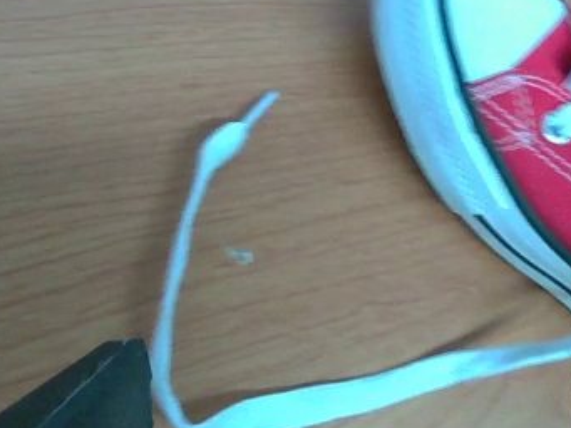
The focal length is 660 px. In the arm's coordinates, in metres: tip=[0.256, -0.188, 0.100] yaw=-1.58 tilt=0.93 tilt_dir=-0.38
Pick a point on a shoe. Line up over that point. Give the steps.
Shoe: at (561, 154)
Spot straight below the gripper: (210, 401)
Offset right in the image ≈ 0.086 m
Offset up in the image ≈ 0.069 m
Image right, in the arm's axes = (cos(yaw), sin(yaw)) = (cos(-1.58), sin(-1.58)) = (-0.009, -1.000)
Image up, in the arm's axes = (-sin(yaw), cos(yaw)) = (1.000, -0.009)
Move = offset right · image right + offset up · image up = 0.086 · (-0.009, -1.000) + 0.069 · (1.000, -0.009) = (0.068, -0.087) m
New position = tip + move = (0.256, -0.188) + (0.068, -0.087) = (0.324, -0.275) m
Length of the move = √(0.068² + (-0.087)²) = 0.110 m
Lined up before the move (within 0.02 m)? 0.110 ≥ 0.02, so no
